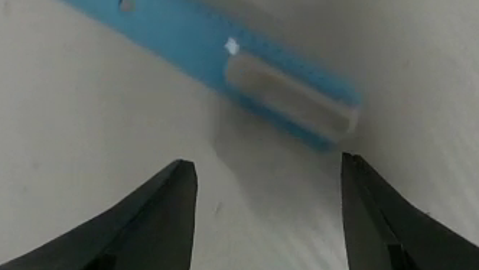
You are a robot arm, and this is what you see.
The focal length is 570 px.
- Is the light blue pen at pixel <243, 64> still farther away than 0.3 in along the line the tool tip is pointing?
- yes
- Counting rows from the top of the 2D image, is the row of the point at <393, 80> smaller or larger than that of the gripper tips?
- smaller
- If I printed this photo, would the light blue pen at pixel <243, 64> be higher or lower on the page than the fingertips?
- higher
